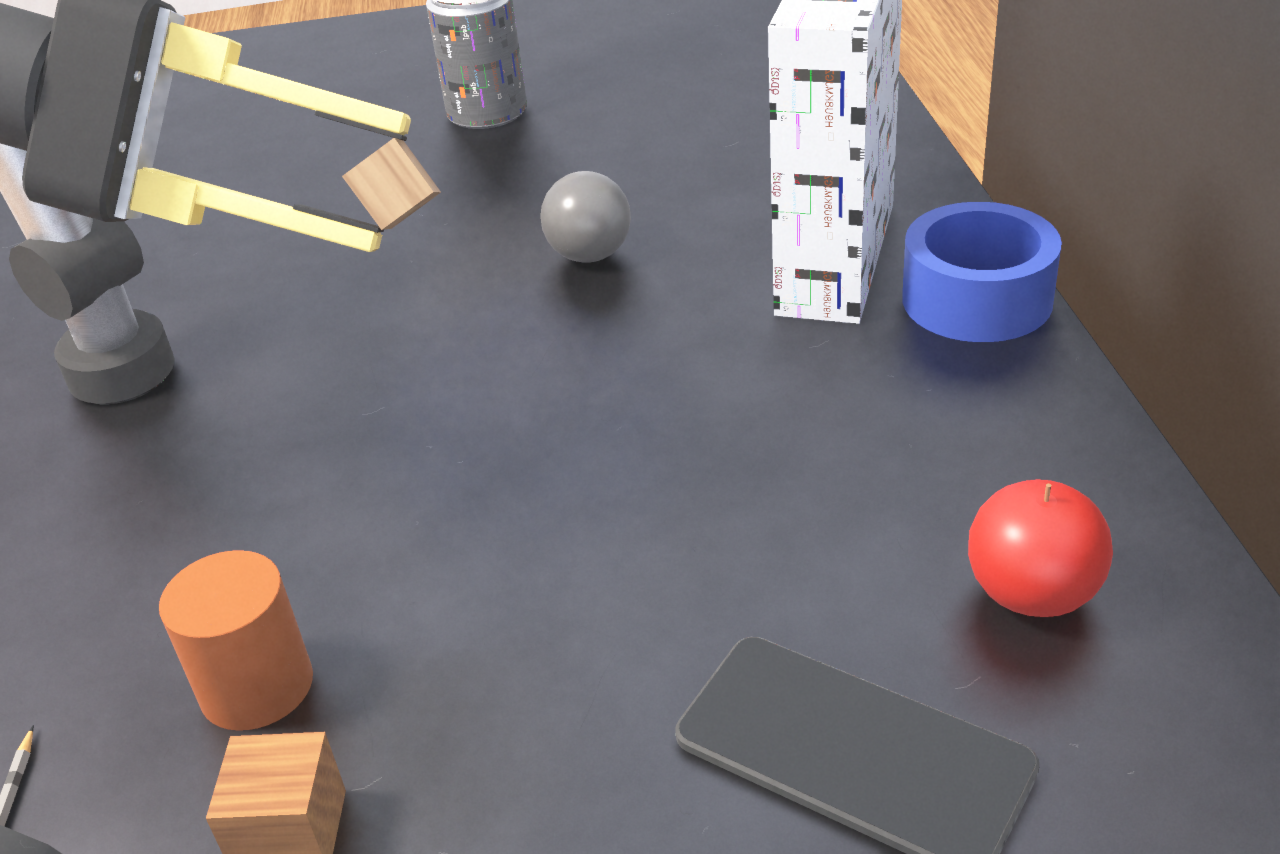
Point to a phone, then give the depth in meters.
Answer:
(859, 752), 0.632 meters

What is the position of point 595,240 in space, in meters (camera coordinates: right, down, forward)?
(-0.032, -0.135, 0.969)

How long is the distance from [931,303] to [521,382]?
278 mm

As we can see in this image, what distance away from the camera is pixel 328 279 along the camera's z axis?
40.08 inches

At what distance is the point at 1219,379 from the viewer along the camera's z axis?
3.845 feet

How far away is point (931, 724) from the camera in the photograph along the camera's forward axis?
0.642 m

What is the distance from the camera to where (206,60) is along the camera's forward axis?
2.114ft

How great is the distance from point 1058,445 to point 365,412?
0.439 m

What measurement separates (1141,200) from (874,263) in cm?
44.4

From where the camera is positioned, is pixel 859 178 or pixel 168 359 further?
pixel 168 359

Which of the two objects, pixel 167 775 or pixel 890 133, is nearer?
pixel 167 775

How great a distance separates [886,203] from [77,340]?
1.889ft

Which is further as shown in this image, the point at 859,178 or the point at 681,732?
the point at 859,178

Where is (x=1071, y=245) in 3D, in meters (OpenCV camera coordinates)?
(0.465, -0.195, 1.446)

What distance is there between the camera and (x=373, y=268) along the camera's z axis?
1.025 metres

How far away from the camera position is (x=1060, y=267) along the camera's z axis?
1.485 meters

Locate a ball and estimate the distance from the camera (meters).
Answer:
(585, 216), 0.961 meters

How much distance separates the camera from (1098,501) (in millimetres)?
764

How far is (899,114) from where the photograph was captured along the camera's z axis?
3.790 feet
